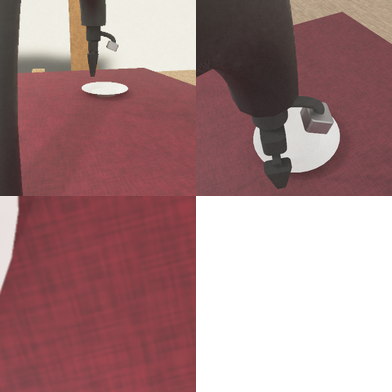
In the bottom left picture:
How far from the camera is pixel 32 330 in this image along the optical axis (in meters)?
0.184

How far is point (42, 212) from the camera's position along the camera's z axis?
0.170 m

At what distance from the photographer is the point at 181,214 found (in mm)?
173

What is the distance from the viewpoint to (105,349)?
0.188 m

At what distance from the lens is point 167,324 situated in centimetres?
18.6
